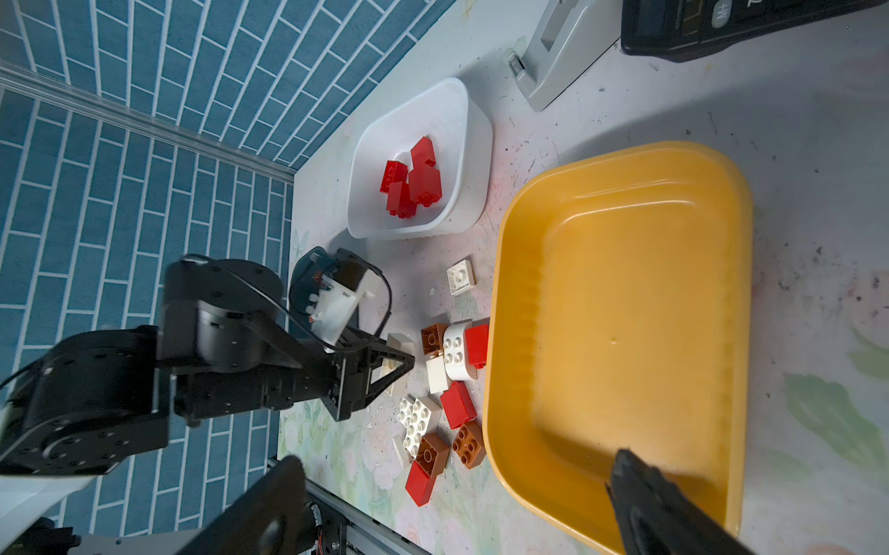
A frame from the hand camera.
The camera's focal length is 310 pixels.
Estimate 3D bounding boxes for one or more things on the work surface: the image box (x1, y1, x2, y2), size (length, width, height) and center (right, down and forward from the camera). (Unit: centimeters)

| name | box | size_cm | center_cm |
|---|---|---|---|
| brown toy brick | [416, 432, 449, 478] | [4.0, 3.6, 2.3] | [-1.2, 20.0, 37.3] |

